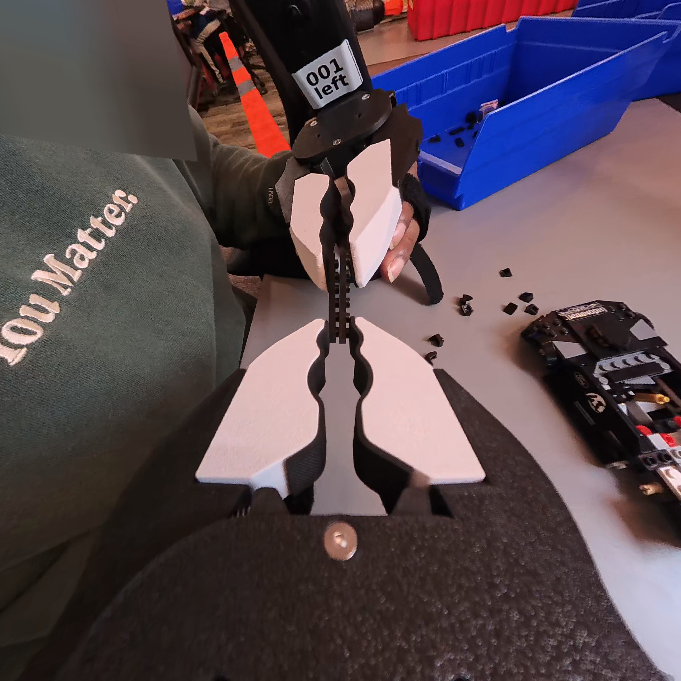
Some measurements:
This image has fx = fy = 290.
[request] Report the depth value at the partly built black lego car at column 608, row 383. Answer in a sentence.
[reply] Its depth is about 18.4 centimetres.
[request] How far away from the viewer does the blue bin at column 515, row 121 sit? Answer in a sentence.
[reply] It's 28.2 centimetres away.
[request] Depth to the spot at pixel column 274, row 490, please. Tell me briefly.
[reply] 6.0 centimetres from the camera.
